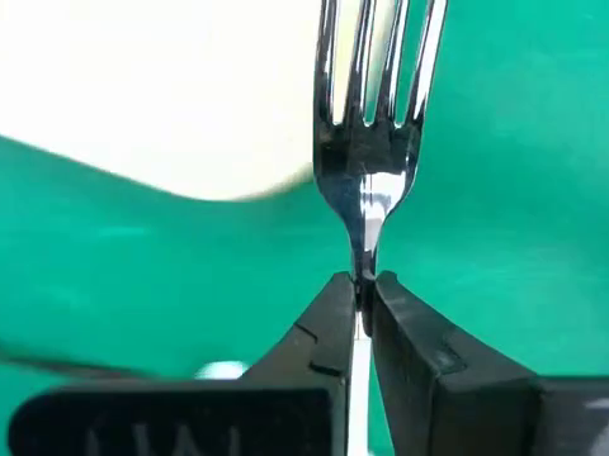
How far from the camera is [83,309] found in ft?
0.775

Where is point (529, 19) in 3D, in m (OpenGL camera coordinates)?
(0.085, 0.079, -0.150)

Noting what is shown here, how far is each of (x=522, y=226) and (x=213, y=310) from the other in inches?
6.04

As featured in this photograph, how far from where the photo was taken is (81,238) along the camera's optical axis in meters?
0.223

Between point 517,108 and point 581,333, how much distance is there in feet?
0.344

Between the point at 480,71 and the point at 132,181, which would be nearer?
the point at 480,71

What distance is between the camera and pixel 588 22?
146 mm

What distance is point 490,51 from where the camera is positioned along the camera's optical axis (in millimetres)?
155

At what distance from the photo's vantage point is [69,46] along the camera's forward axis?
0.194 metres

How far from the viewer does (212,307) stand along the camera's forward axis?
21.6 centimetres

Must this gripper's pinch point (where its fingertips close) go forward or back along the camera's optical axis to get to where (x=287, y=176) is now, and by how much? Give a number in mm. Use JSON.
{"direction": "forward", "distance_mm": 79}

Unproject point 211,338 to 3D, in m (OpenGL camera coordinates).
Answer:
(-0.049, -0.059, -0.222)

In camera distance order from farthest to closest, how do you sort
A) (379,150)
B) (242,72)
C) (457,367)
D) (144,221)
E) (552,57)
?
(144,221)
(242,72)
(552,57)
(379,150)
(457,367)

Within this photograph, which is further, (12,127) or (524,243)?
(12,127)

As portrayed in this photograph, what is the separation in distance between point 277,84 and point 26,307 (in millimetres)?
195

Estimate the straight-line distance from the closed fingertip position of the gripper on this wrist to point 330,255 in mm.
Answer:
86

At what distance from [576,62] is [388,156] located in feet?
0.355

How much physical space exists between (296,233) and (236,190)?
0.034 meters

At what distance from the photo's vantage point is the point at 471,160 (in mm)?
167

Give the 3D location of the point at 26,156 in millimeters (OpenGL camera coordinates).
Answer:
(-140, 36, -217)

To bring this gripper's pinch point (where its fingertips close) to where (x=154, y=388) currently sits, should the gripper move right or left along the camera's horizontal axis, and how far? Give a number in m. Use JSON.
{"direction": "left", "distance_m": 0.031}

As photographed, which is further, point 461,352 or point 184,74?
point 184,74

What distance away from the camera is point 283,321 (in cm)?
20.9

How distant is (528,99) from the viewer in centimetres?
15.7

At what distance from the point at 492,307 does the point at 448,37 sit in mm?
117

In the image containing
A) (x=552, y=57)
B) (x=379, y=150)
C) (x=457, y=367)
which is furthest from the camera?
(x=552, y=57)

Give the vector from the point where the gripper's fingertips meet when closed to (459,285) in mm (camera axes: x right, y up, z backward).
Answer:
(52, -7, -75)
